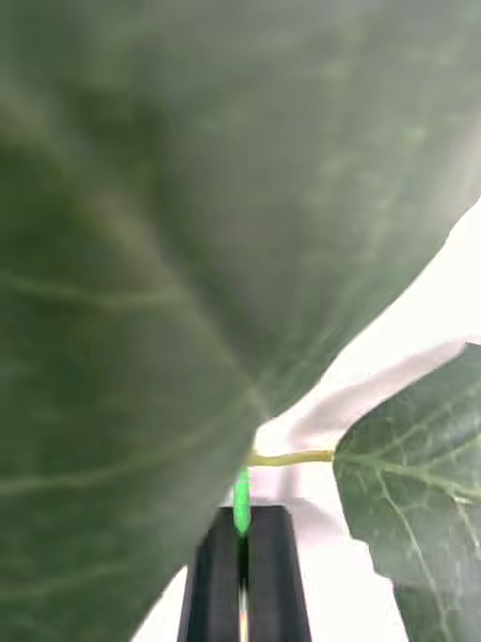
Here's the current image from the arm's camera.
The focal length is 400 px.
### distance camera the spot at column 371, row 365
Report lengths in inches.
Around 4in.

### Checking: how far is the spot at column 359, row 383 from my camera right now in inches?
Around 4in.

